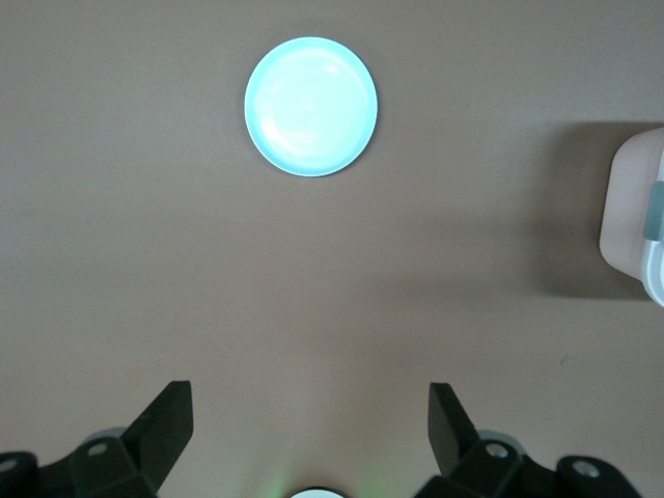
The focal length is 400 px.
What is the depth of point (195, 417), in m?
0.684
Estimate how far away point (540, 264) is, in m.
0.603
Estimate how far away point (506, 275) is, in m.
0.609
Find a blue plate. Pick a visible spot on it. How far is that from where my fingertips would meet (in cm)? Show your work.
Where the fingertips would meet: pixel (310, 405), depth ≈ 16.4 cm
Blue plate: pixel (311, 106), depth ≈ 56.6 cm
Ahead = object depth - fingertip depth = 56.6 - 16.4 = 40.2 cm
Right of the fingertips ≈ -2.3 cm
Down from the fingertips ≈ -27.0 cm
Straight-line distance = sqrt(ahead^2 + right^2 + down^2) = sqrt(40.2^2 + (-2.3)^2 + (-27.0)^2) = 48.5 cm
